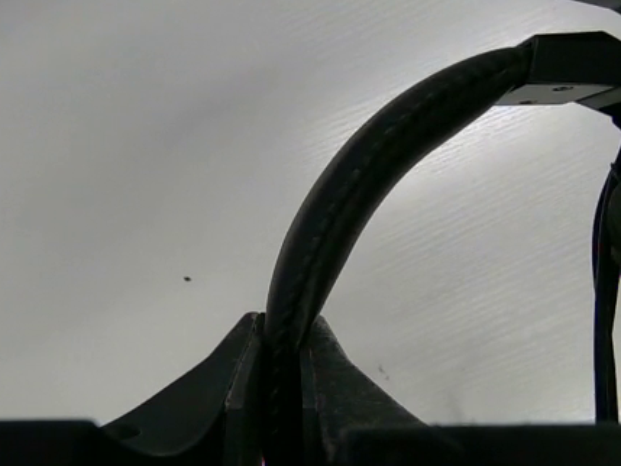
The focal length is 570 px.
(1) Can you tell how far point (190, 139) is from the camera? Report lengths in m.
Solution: Maybe 0.395 metres.
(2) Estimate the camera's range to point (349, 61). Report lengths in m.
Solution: 0.394 metres, roughly.
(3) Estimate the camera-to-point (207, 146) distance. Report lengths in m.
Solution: 0.393 metres or so.
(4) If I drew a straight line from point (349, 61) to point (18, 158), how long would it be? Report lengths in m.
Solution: My estimate is 0.243 metres.
